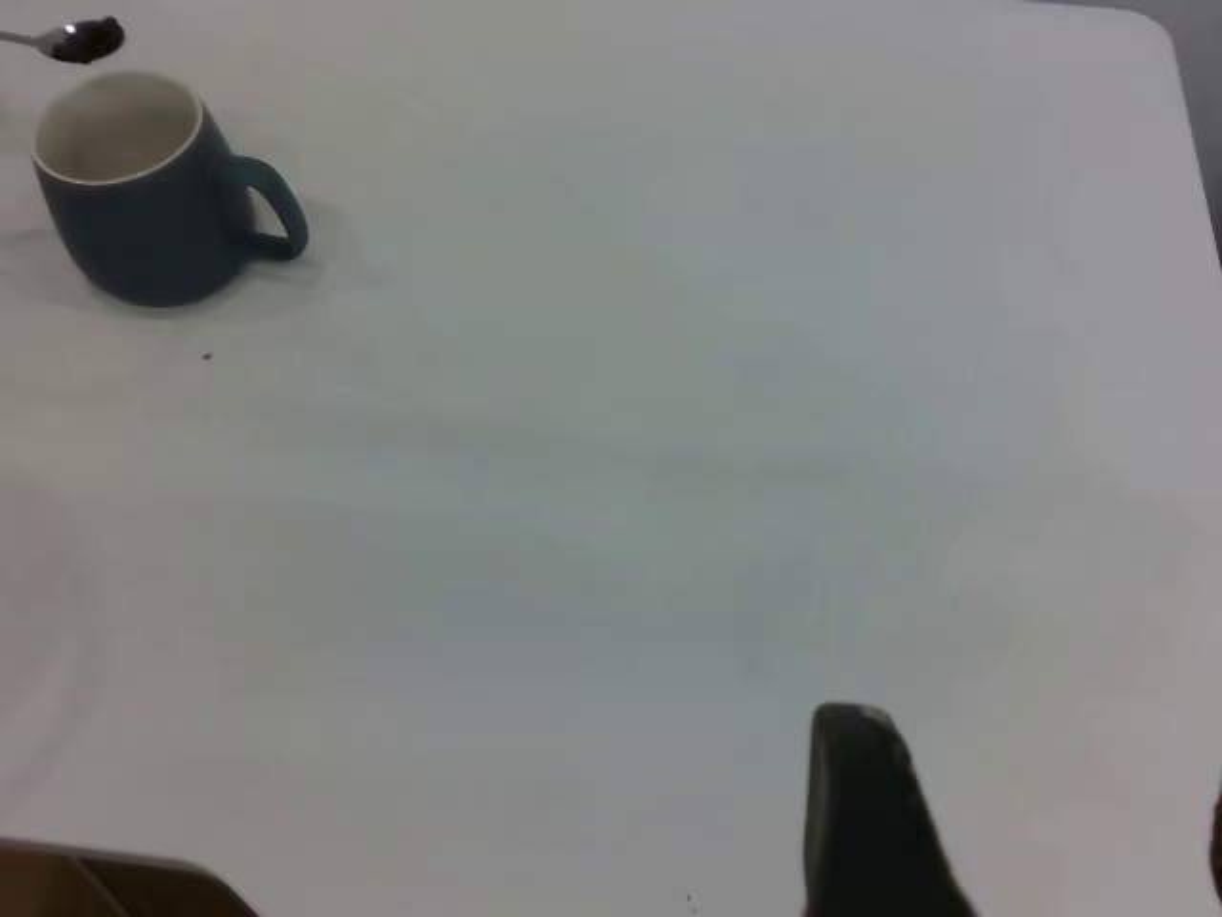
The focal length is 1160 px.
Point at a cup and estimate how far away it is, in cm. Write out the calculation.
Pixel: (144, 190)
Opposite edges: (58, 229), (232, 151)
Size in the image = √((232 − 58)² + (229 − 151)²) = 191 px
Physical size ≈ 9.0 cm
Depth = focal length × physical size / size in the image = 1160 × 9.0 / 191 = 54.7 cm
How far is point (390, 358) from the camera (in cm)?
58.8
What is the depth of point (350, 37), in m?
0.723
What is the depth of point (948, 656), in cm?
49.7
